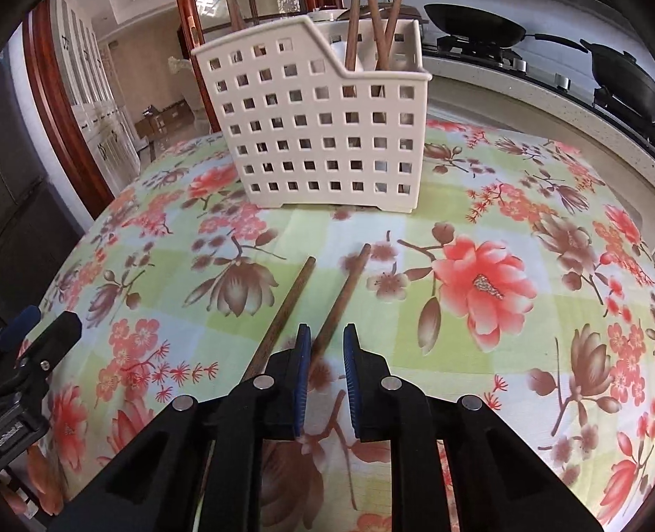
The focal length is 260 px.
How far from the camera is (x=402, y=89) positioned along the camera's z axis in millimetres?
121

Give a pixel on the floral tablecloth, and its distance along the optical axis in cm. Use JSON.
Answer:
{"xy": [493, 226], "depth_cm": 17.7}

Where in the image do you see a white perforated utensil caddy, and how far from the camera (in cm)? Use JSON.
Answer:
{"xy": [323, 116], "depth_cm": 14.8}

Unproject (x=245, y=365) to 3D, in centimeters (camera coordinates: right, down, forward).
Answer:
(-4.5, 5.5, 13.2)

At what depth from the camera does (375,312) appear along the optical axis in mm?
145

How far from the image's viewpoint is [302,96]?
137mm

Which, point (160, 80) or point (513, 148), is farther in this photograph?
point (160, 80)

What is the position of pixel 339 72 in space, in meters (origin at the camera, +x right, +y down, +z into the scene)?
(0.007, -0.111, 0.119)

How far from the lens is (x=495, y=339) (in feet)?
0.40

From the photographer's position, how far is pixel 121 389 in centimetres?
12.3

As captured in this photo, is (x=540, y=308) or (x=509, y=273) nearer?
(x=540, y=308)

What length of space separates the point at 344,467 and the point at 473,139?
0.38 meters

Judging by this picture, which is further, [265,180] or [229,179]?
[229,179]

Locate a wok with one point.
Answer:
(476,28)

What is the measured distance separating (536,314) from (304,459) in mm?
158

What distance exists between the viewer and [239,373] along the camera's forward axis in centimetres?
12.9

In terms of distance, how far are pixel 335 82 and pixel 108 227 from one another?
1.145 feet

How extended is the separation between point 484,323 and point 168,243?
0.26 meters

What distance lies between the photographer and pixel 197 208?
245 mm

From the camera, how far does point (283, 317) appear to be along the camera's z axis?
0.490 feet
